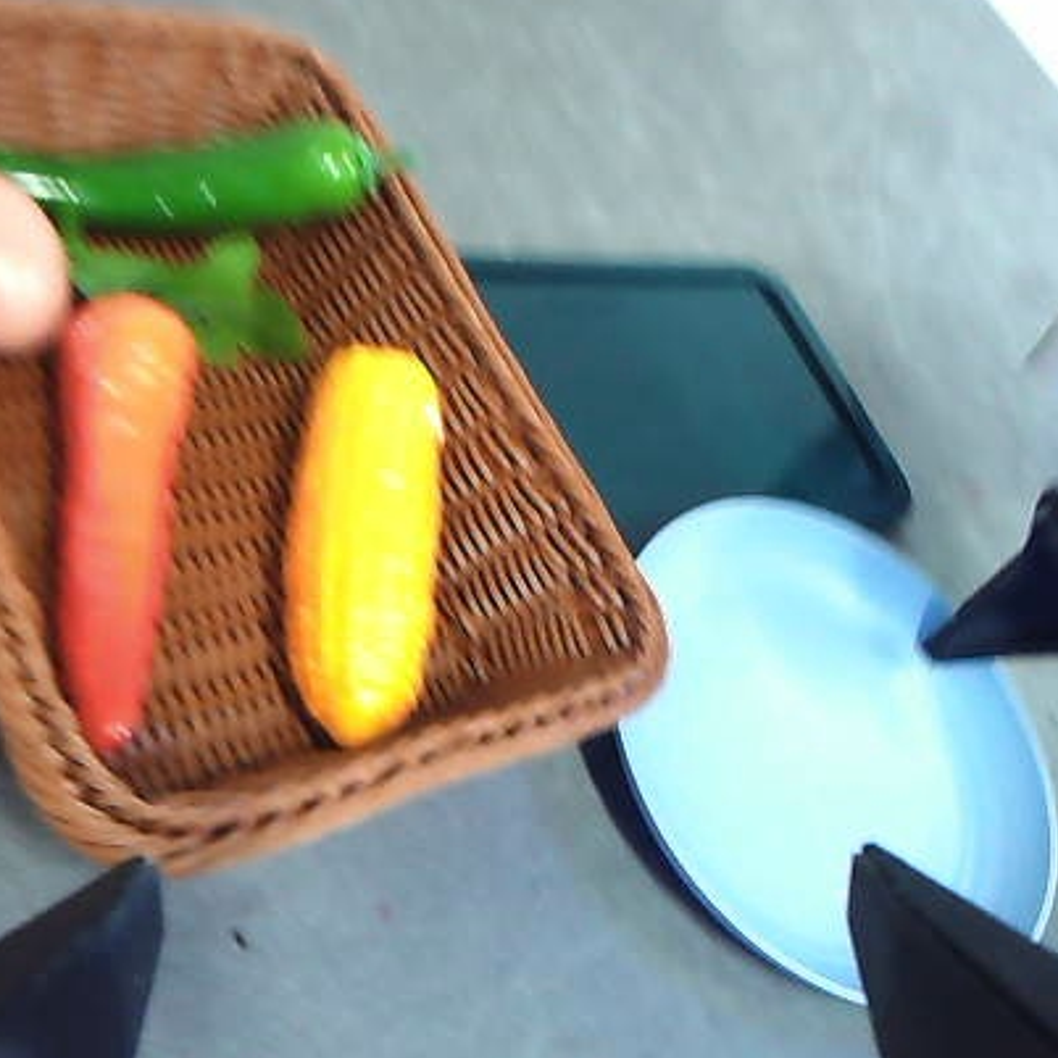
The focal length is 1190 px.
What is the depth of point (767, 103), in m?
0.751
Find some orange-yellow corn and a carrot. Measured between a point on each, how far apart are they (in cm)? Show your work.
Orange-yellow corn: pixel (361, 543), depth ≈ 34.8 cm
Carrot: pixel (117, 527), depth ≈ 32.9 cm
Offset across the image ≈ 6.5 cm
Depth offset = 34.8 − 32.9 = 1.9 cm
Straight-line distance = √(offset across the image² + depth offset²) = √(6.5² + 1.9²) = 6.8 cm
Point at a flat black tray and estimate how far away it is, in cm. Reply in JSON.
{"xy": [675, 385], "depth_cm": 54.7}
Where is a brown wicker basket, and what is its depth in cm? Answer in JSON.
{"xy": [409, 751], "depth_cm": 31.1}
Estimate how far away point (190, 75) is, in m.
0.432
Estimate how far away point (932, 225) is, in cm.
77.1
